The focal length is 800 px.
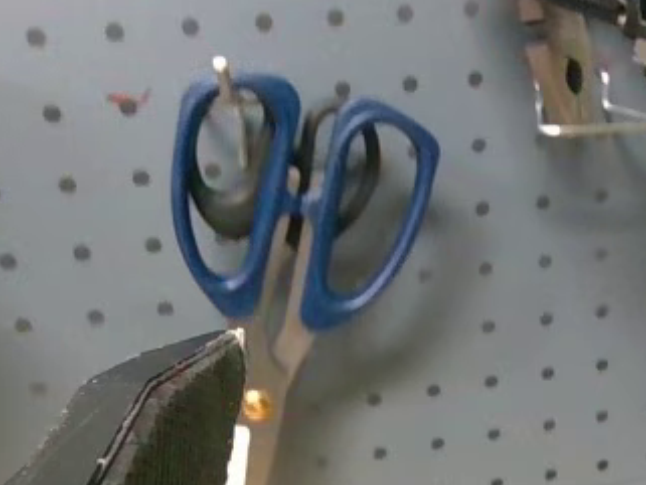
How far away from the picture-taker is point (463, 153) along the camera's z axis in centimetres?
29.3

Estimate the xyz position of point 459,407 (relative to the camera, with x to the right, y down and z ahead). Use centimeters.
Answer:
(5.6, 6.8, 31.9)

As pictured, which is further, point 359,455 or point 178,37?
point 359,455

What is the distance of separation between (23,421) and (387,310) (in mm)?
142

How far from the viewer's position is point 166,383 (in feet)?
0.28

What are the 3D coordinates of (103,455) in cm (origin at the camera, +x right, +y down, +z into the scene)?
(-1.9, 1.9, 7.3)

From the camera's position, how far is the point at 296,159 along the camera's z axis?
26.0 centimetres

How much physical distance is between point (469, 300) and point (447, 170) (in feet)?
0.17

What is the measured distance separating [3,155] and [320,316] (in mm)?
121

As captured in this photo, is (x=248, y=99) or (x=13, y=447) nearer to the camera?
(x=248, y=99)

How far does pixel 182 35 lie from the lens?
11.01 inches

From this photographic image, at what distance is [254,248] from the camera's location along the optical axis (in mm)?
258

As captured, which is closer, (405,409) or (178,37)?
(178,37)

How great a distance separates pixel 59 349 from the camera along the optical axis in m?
0.30

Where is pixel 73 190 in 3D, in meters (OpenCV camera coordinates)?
(-0.085, -0.018, 0.290)

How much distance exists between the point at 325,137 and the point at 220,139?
0.04 metres

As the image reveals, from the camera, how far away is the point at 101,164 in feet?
0.94

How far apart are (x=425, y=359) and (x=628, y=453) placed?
0.11 metres

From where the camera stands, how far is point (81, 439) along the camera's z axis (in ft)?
0.25

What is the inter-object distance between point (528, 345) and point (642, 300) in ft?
0.17

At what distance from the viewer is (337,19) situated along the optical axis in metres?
0.28
